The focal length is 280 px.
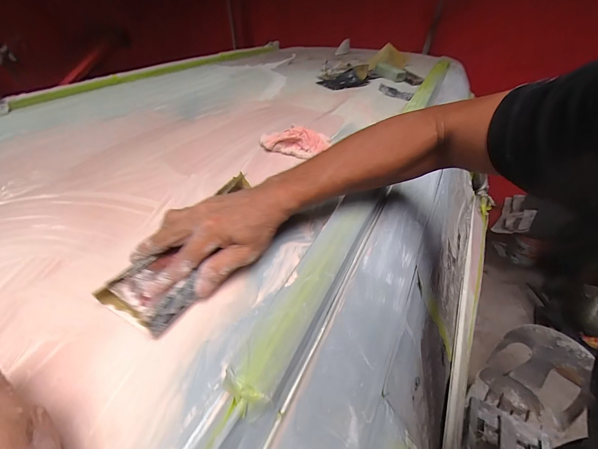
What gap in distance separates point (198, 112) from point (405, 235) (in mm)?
547

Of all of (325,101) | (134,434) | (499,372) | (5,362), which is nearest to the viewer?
(134,434)

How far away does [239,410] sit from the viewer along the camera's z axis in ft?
0.687

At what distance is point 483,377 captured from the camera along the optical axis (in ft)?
4.958

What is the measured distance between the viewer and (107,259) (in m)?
0.329

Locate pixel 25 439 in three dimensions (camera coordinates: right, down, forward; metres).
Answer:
(-0.163, 0.128, 0.166)

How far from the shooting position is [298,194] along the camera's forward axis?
311 millimetres

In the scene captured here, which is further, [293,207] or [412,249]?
[412,249]

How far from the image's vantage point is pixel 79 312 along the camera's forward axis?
0.278m

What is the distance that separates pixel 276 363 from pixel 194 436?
8.1 centimetres

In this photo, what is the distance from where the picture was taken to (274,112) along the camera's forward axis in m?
0.691

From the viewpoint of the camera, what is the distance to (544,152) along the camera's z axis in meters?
0.237

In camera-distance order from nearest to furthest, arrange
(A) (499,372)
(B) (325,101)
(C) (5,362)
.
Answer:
1. (C) (5,362)
2. (B) (325,101)
3. (A) (499,372)

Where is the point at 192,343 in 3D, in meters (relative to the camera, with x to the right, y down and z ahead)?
(-0.101, 0.113, 0.264)

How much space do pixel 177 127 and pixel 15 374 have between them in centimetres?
48.9

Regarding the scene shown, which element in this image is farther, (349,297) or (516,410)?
(516,410)

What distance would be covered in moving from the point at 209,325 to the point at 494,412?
1.377m

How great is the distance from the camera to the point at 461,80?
42.50 inches

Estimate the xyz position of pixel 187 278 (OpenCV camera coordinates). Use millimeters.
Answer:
(-112, 54, 282)

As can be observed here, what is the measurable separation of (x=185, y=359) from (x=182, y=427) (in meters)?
0.053

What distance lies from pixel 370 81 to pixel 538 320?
6.993 feet

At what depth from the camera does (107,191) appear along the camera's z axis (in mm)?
423

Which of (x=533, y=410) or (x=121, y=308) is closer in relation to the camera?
(x=121, y=308)
